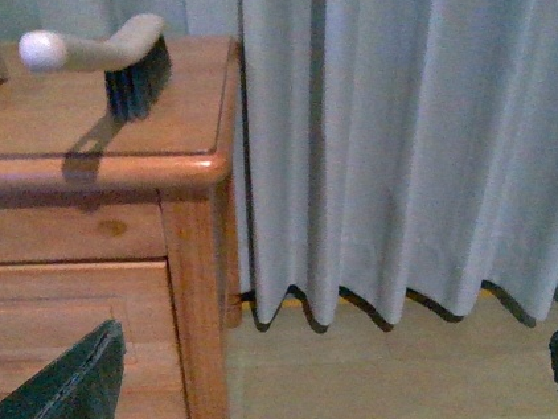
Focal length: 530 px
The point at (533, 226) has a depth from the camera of 90.0 centimeters.
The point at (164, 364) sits 48.8 centimeters from the camera.
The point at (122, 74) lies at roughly 45.3 centimeters from the camera.
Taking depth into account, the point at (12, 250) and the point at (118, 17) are 43.0 centimeters apart.
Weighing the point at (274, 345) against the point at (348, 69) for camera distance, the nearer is the point at (348, 69).
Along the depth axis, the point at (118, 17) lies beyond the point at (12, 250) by 31.4 centimeters.
